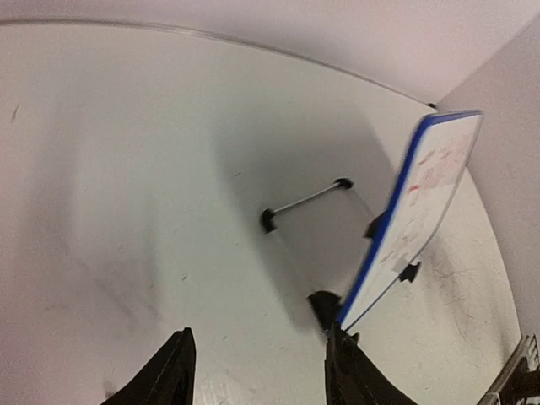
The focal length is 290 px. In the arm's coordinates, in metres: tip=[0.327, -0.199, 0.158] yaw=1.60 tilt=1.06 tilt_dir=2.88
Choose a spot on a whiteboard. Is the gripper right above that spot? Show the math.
Whiteboard: at (437, 153)
Going straight down, the gripper lands at: (180, 344)
Gap right in the image ~ 0.117 m
Gap up in the image ~ 0.110 m
Image right, in the arm's axes = (cos(yaw), sin(yaw)) = (cos(1.60), sin(1.60)) = (-0.029, 1.000)
Image up, in the arm's axes = (-sin(yaw), cos(yaw)) = (-1.000, -0.029)
Move = gap right * image right + gap up * image up = 0.117 * (-0.029, 1.000) + 0.110 * (-1.000, -0.029) = (-0.113, 0.114) m
Goal = tip + move = (0.327, -0.199) + (-0.113, 0.114) = (0.214, -0.085) m
Length of the move = sqrt((-0.113)**2 + 0.114**2) = 0.161 m
Lined up (within 0.02 m)? 0.161 >= 0.02, so no
